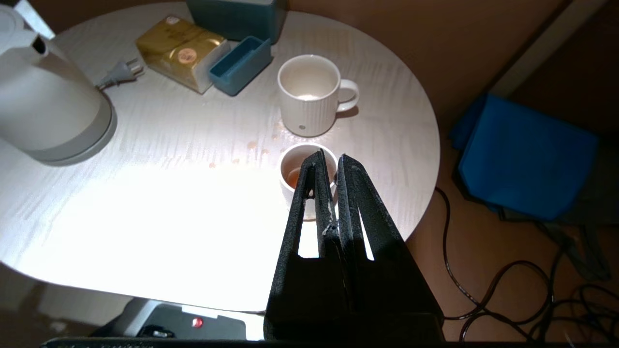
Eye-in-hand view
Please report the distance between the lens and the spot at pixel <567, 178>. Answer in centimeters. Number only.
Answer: 74.7
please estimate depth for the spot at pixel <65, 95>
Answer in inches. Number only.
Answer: 16.7
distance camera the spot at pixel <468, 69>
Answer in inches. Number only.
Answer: 31.1
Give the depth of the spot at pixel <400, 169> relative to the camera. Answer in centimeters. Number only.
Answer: 48.9
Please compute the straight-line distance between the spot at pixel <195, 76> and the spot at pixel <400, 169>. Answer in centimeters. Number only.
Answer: 37.6
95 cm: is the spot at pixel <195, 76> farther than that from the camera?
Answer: no
